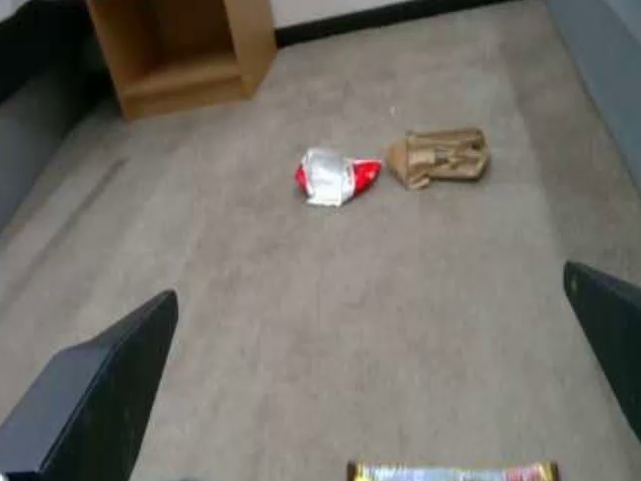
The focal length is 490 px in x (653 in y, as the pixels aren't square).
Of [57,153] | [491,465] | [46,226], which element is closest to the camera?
[491,465]

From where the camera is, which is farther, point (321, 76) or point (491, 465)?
point (321, 76)

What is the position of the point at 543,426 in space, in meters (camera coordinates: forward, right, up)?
(0.498, 0.231, -0.144)

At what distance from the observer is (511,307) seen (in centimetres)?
61.9

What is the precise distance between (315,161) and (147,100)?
0.730m

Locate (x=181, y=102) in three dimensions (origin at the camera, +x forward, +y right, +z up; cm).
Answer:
(139.4, -39.5, 29.5)

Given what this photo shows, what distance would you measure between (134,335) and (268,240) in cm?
74.9

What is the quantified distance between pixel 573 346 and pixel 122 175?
3.325 ft

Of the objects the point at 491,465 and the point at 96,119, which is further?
the point at 96,119

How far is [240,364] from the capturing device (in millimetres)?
664

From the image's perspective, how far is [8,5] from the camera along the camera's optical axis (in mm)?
1087

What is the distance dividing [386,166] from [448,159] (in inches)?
5.25

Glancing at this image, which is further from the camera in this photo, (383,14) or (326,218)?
(383,14)

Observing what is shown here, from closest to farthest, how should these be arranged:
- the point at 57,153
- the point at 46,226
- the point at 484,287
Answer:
the point at 484,287 → the point at 46,226 → the point at 57,153

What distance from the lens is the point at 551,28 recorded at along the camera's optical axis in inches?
47.29

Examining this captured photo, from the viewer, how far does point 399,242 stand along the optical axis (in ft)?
2.499

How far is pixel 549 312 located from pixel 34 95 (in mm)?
1294

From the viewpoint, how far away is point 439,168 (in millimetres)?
842

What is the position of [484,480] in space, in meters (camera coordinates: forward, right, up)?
(0.470, 0.159, -0.175)

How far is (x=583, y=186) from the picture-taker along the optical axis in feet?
2.462

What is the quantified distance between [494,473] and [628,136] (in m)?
0.472

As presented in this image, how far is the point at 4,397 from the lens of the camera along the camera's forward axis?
73.2 cm

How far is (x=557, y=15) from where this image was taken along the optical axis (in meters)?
1.128
